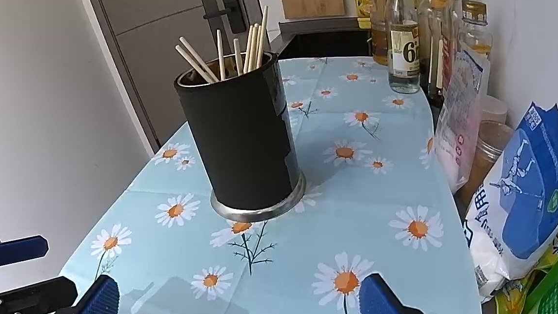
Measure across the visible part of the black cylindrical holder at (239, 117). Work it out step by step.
Actual span ≈ 9.8 cm
Opposite edges: (197, 149), (290, 128)
Span in the image = √((290 - 197)² + (149 - 128)²) = 95 px
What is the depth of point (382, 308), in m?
0.089
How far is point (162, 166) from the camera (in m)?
0.485
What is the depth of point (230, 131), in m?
0.273
